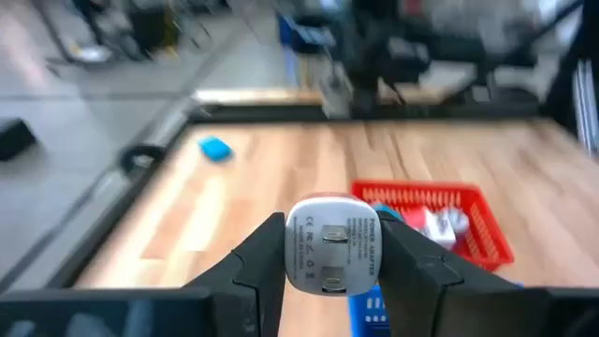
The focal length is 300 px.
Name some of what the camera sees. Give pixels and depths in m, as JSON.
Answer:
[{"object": "white adapter", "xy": [333, 245], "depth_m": 0.090}]

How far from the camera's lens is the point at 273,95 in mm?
706

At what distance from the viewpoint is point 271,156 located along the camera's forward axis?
533 mm

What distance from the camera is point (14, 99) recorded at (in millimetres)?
2869

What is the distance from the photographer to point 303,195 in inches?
17.68

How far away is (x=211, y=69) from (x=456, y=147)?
126.71 inches

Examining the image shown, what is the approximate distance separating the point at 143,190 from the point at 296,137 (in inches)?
10.93

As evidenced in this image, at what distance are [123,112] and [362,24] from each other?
2.74 metres

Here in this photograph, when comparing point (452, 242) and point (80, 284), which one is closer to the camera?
point (452, 242)

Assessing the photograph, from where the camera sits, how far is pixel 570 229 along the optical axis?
0.37m

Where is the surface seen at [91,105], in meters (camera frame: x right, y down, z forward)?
(-1.917, -0.599, 2.728)

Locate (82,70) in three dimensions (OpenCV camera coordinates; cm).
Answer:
(-251.0, -115.1, 343.1)

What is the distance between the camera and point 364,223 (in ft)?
0.30

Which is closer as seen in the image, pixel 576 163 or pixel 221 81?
pixel 576 163

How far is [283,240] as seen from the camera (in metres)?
0.09

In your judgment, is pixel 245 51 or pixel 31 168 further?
pixel 245 51

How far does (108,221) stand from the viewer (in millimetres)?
403

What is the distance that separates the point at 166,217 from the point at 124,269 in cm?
8.6
